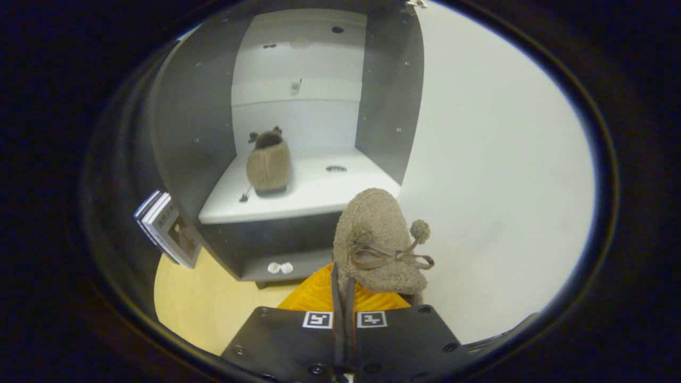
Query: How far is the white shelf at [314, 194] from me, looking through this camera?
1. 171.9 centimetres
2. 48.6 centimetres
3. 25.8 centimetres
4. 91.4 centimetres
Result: 3.
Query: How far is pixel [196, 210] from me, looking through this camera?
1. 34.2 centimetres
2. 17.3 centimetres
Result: 2.
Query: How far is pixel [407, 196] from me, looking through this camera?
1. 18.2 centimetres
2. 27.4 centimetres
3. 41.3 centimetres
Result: 2.
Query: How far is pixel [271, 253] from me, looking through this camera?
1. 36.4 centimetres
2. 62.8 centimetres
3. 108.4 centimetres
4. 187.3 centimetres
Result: 1.
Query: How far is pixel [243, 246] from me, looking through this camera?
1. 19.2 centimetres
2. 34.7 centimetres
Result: 2.
